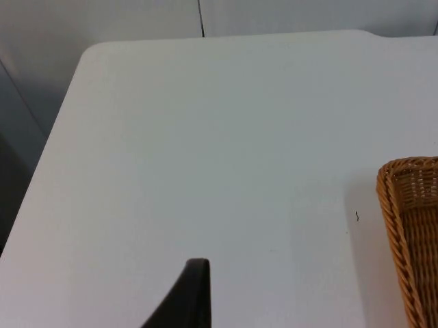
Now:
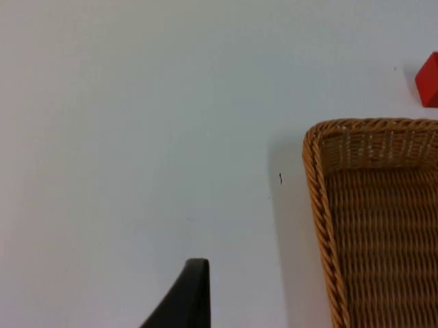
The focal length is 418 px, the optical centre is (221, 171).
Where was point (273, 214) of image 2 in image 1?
[350, 247]
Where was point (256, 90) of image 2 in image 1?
[330, 140]
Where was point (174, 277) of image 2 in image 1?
[260, 298]
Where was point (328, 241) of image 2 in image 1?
[404, 265]
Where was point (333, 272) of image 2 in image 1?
[411, 293]
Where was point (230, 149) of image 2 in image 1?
[308, 189]
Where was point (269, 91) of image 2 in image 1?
[342, 141]
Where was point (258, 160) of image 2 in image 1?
[334, 199]
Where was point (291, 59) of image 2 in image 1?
[363, 113]
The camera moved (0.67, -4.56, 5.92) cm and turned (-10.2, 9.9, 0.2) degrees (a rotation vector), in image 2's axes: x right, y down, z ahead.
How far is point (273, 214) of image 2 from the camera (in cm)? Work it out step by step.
Match in image 1: (350, 247)
Lens distortion: small
Without the rotation = (350, 247) rotated by (10.2, -9.9, -0.2) degrees = (273, 170)
Disparity in y = 170 - 214 = -44 px
Pixels from centre = 170 - 171 = -1 px
Depth = (focal length · move down - pixels from centre · move ahead) / disparity = (418 · (-4.56) - (-1) · 5.92) / (-44) = (-1906.08 - (-5.92)) / (-44) = -1900.16 / (-44) = 43.2 cm
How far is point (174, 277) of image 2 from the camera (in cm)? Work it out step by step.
Match in image 1: (260, 298)
Lens distortion: small
Without the rotation = (260, 298) rotated by (10.2, -9.9, -0.2) degrees = (188, 220)
Disparity in y = 220 - 277 = -57 px
Pixels from centre = 220 - 171 = 49 px
Depth = (focal length · move down - pixels from centre · move ahead) / disparity = (418 · (-4.56) - 49 · 5.92) / (-57) = (-1906.08 - 290.08) / (-57) = -2196.16 / (-57) = 38.5 cm
